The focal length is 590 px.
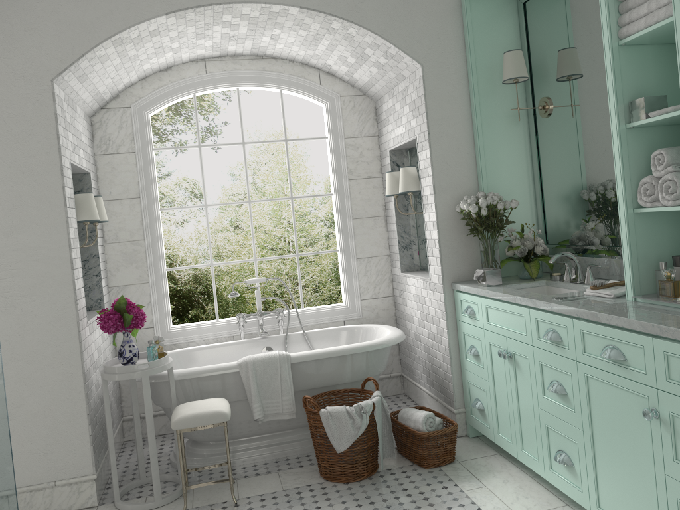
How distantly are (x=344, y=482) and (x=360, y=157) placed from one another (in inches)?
112

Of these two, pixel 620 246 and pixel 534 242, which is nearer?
pixel 620 246

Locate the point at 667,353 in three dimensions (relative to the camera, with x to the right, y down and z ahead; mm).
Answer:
(1290, 487, 2320)

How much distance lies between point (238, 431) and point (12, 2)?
3226mm

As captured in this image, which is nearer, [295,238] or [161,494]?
[161,494]

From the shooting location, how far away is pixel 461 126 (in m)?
4.36

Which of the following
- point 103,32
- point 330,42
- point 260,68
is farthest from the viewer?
point 260,68

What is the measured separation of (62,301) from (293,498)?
1910 mm

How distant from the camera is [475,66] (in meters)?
4.32

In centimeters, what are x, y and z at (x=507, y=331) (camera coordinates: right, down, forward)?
(102, 62, 358)

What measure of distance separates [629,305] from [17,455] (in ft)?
12.0

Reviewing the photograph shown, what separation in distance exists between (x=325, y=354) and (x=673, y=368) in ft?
7.91

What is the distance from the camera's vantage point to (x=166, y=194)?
392 inches

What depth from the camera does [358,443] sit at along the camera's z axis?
12.3 feet

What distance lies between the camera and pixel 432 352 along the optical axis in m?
4.66

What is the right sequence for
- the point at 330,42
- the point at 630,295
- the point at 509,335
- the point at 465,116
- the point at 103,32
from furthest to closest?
1. the point at 330,42
2. the point at 465,116
3. the point at 103,32
4. the point at 509,335
5. the point at 630,295

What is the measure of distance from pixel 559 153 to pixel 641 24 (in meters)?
1.45

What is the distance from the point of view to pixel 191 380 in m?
4.08

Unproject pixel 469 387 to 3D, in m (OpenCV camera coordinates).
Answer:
(0.93, 1.13, 4.23)

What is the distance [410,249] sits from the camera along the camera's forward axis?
17.2 feet

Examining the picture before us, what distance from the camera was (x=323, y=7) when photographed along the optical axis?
13.6 ft

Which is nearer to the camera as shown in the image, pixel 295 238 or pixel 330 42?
pixel 330 42

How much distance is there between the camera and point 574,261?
3696mm
